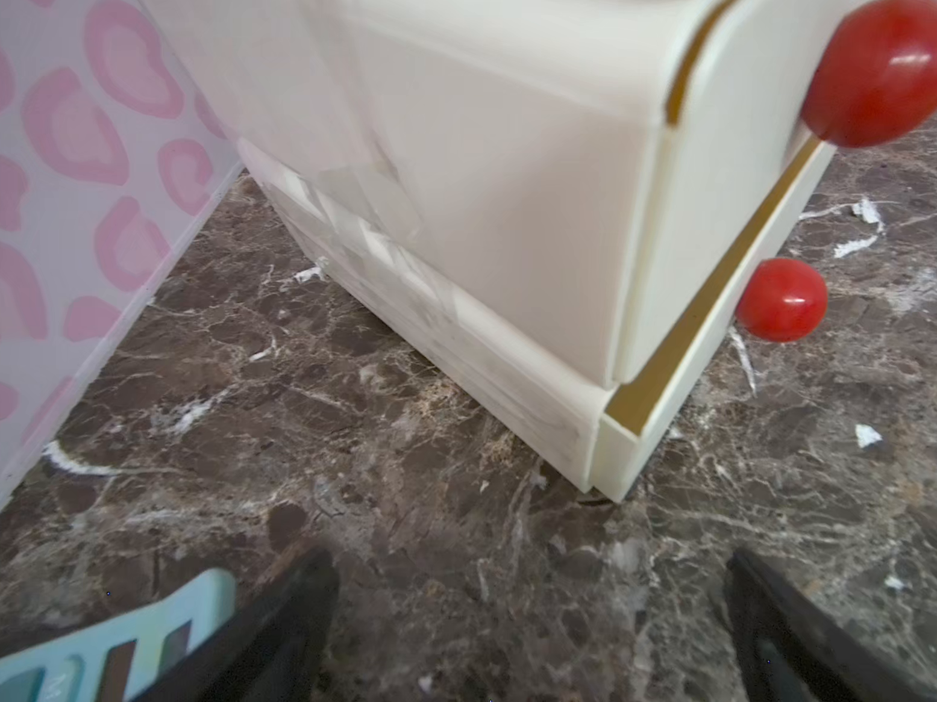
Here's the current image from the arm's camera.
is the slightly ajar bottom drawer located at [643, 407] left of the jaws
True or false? False
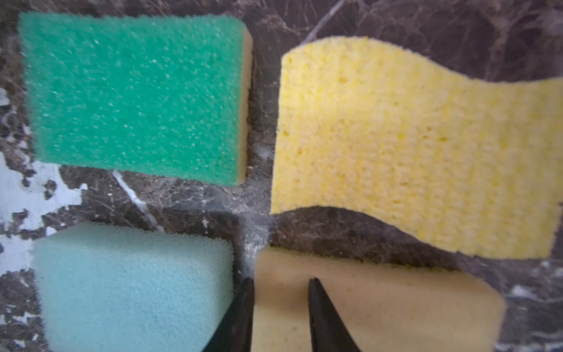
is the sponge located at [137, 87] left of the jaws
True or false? True
